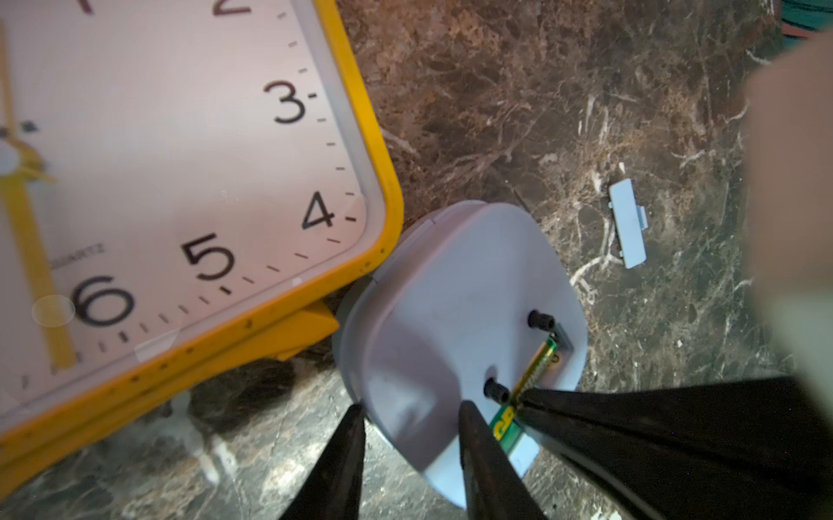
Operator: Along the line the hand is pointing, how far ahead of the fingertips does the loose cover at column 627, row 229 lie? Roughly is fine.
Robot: 124mm
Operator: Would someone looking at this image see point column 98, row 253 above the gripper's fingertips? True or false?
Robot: true
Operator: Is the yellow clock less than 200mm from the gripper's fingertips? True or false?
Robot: true
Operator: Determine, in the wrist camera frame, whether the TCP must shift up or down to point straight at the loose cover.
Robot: up
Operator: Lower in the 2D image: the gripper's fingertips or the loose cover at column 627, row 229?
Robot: the gripper's fingertips
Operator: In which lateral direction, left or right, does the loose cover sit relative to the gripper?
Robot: right
